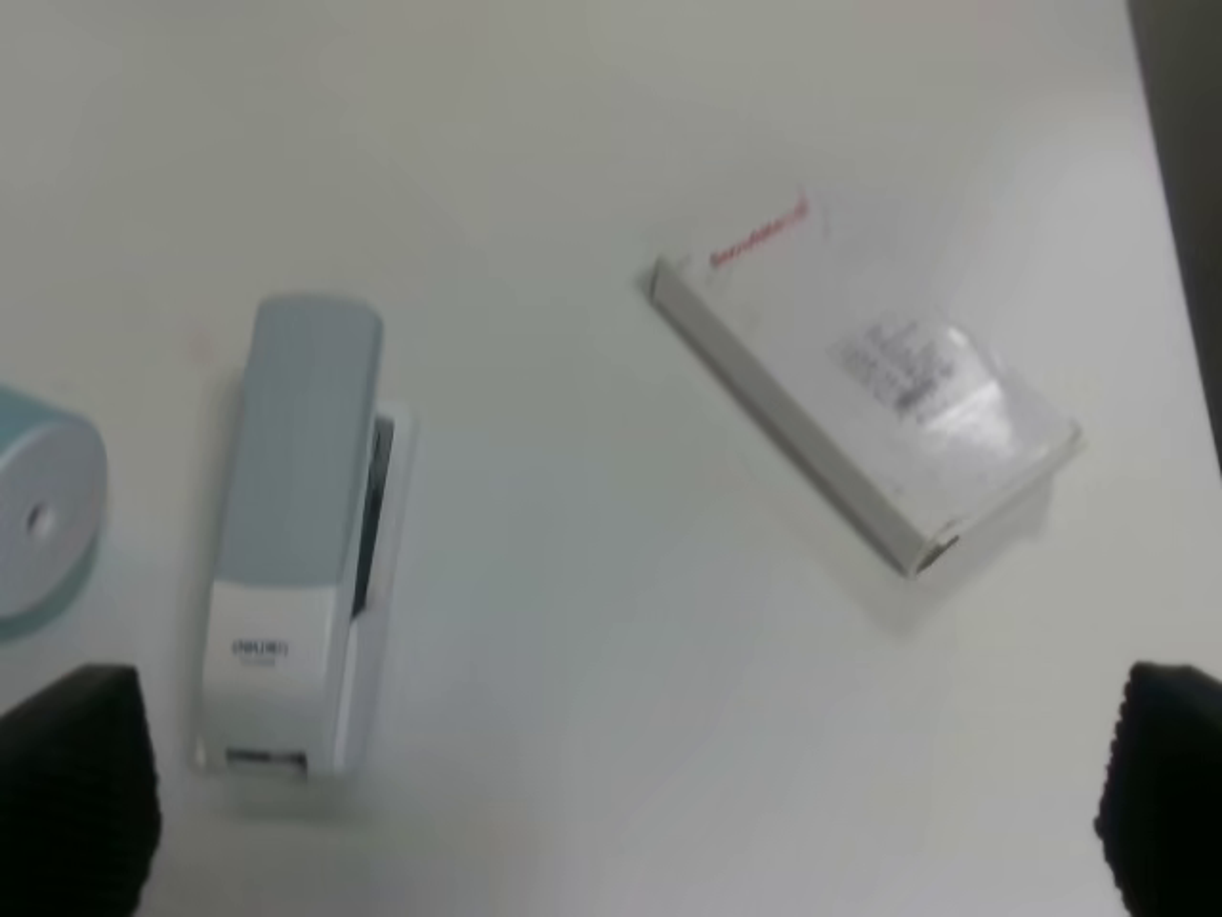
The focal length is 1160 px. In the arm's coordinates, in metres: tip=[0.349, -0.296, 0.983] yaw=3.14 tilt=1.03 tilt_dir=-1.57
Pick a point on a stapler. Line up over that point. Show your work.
Stapler: at (296, 530)
Where the gripper would land: below the image
Offset right in the image ≈ -0.088 m
Offset up in the image ≈ 0.141 m
Image right, in the arm's axes = (cos(yaw), sin(yaw)) = (cos(3.14), sin(3.14)) = (-1.000, 0.002)
Image up, in the arm's axes = (-sin(yaw), cos(yaw)) = (-0.002, -1.000)
Move = offset right × image right + offset up × image up = -0.088 × (-1.000, 0.002) + 0.141 × (-0.002, -1.000) = (0.088, -0.141) m
Goal = tip + move = (0.349, -0.296) + (0.088, -0.141) = (0.437, -0.437) m
Length of the move = √(0.088² + (-0.141)²) = 0.166 m
Already lined up (within 0.02 m)? 0.166 ≥ 0.02, so no
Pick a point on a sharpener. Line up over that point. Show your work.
Sharpener: at (41, 522)
Where the gripper would land: below the image
Offset right in the image ≈ -0.164 m
Offset up in the image ≈ 0.148 m
Image right, in the arm's axes = (cos(yaw), sin(yaw)) = (cos(3.14), sin(3.14)) = (-1.000, 0.002)
Image up, in the arm's axes = (-sin(yaw), cos(yaw)) = (-0.002, -1.000)
Move = offset right × image right + offset up × image up = -0.164 × (-1.000, 0.002) + 0.148 × (-0.002, -1.000) = (0.164, -0.148) m
Goal = tip + move = (0.349, -0.296) + (0.164, -0.148) = (0.513, -0.444) m
Length of the move = √(0.164² + (-0.148)²) = 0.221 m
Already lined up (within 0.02 m)? 0.221 ≥ 0.02, so no
